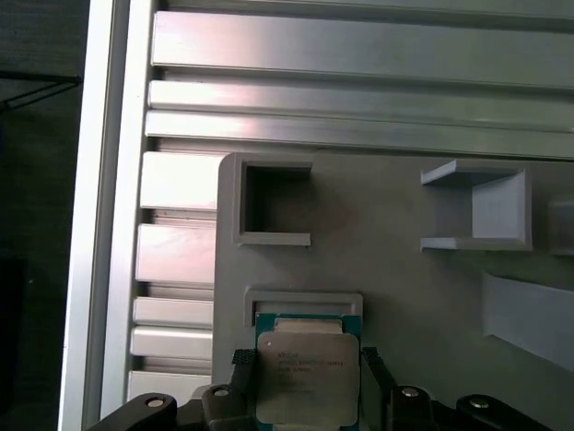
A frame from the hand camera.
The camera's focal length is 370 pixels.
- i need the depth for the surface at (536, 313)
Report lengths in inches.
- About 6.1 inches from the camera.
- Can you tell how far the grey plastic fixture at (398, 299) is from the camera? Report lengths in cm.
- Roughly 19.0 centimetres.
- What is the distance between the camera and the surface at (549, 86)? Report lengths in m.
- Roughly 0.203 metres.
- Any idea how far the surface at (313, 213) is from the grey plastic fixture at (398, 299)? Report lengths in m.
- Approximately 0.063 metres.
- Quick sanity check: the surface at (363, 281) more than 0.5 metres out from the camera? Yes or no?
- No.
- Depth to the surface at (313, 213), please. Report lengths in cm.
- About 19.3 centimetres.
